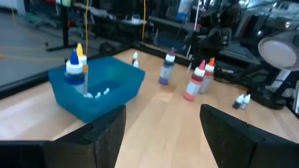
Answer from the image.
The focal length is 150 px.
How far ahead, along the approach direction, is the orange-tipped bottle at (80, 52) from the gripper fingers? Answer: Roughly 0.201 m.
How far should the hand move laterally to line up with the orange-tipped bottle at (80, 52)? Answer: 0.148 m to the left or so.
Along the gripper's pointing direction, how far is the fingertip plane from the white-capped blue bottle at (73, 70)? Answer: 0.165 m from the fingertips.
